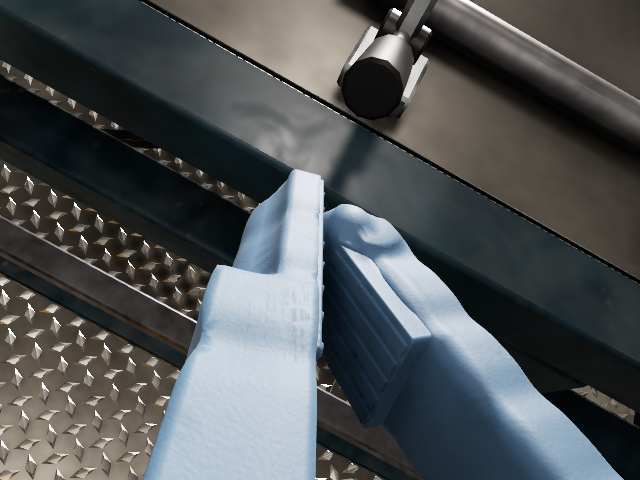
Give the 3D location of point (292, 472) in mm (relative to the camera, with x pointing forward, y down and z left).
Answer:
(62, 28, 3)

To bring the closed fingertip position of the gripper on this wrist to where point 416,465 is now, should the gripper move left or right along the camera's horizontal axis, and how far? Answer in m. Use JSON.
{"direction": "right", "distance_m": 0.022}

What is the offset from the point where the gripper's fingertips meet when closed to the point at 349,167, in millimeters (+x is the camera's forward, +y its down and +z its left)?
(116, -33, -18)

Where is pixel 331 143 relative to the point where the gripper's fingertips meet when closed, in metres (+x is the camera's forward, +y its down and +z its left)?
(0.119, -0.046, -0.009)

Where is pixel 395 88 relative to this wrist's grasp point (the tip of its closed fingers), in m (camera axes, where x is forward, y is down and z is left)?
(0.010, -0.043, -0.026)

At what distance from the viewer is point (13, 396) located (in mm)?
1013

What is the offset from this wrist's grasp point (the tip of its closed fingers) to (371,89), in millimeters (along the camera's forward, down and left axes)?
(12, -43, -19)

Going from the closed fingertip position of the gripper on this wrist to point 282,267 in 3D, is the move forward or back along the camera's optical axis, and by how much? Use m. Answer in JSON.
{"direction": "back", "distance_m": 0.050}

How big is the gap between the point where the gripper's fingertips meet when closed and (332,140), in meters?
0.129

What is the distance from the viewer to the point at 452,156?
286 millimetres

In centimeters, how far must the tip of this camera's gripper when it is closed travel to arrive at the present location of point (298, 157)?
11.7

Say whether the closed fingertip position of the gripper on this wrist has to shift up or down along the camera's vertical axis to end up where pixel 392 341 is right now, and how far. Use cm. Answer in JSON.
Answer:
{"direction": "down", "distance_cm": 2.4}

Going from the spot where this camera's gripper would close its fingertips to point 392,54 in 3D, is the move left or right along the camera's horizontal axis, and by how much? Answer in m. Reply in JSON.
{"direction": "right", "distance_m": 0.026}

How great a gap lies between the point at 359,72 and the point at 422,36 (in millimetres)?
108

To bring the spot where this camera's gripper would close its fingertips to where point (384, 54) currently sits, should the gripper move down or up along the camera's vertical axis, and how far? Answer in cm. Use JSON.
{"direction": "up", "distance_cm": 5.5}

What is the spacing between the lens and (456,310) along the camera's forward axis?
10.9cm

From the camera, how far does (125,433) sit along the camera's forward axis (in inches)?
40.76

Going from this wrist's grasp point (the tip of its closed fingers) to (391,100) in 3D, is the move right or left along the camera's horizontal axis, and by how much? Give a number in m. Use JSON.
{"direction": "right", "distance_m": 0.025}
